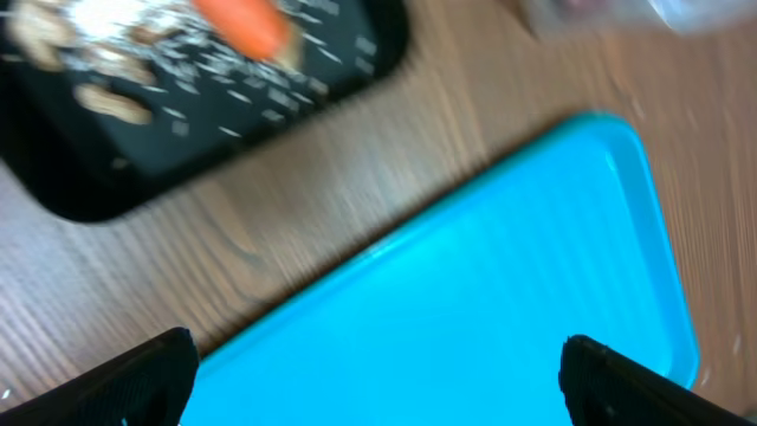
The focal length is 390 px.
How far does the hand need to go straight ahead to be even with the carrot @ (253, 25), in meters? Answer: In the pointing direction, the distance still to close between the jaws and the carrot @ (253, 25) is 0.124 m.
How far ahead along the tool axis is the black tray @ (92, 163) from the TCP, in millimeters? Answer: The approach depth from the fingertips to the black tray @ (92, 163) is about 113 mm.
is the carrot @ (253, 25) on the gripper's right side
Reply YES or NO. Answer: NO
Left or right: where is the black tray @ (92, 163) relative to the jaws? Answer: Measured against the claw, the black tray @ (92, 163) lies left.
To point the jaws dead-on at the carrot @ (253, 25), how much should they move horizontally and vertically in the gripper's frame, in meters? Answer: The alignment correction needed for the carrot @ (253, 25) in the gripper's own frame is 0.057 m left and 0.073 m up.
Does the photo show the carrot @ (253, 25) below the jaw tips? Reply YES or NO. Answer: NO.
